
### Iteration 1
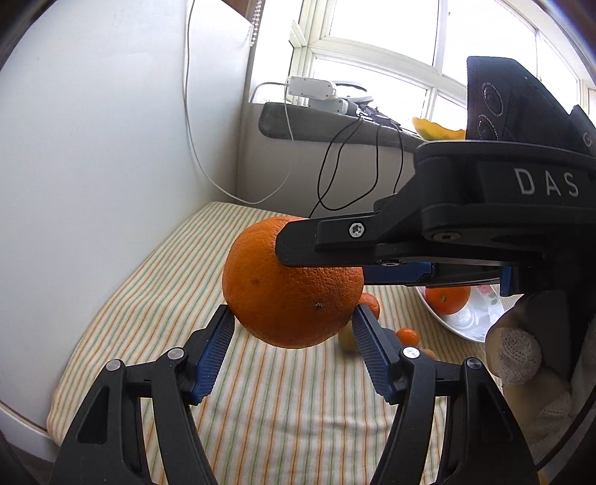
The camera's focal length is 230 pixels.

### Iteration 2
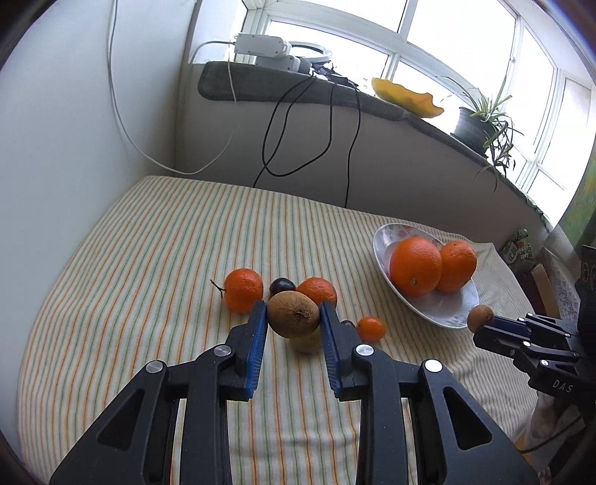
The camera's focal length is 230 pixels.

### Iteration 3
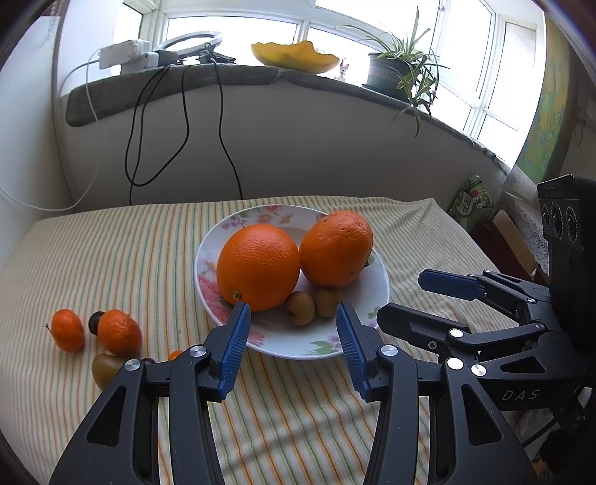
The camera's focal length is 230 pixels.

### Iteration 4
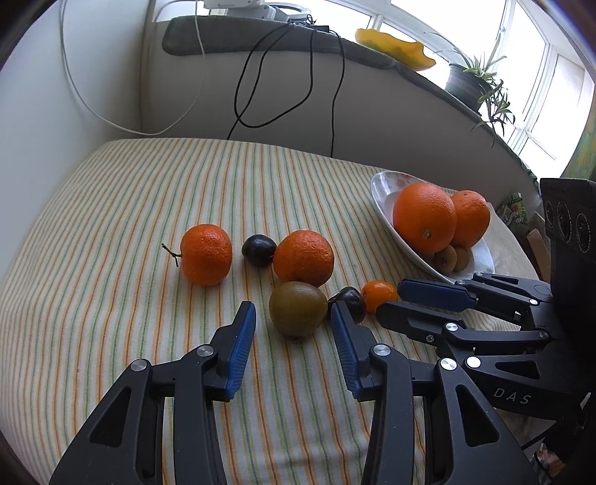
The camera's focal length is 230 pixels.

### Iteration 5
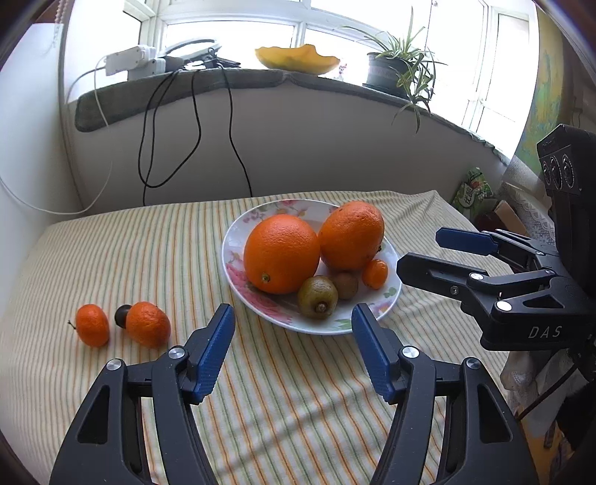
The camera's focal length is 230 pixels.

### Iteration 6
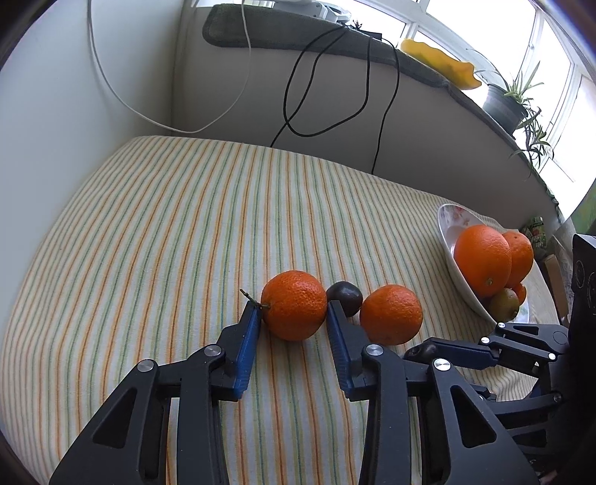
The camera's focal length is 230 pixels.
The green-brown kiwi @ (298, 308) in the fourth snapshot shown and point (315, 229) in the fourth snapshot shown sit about 95 millimeters from each other.
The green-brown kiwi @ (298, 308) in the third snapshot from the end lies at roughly 117 millimeters from the camera.
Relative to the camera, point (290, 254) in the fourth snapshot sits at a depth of 133 millimeters.
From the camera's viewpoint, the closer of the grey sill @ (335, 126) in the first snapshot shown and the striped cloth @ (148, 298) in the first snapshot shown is the striped cloth.
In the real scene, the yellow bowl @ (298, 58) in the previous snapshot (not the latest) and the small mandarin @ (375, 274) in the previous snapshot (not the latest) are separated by 400 millimeters, point to point.
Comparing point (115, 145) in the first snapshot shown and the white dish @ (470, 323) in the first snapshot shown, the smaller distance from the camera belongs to point (115, 145) in the first snapshot shown.
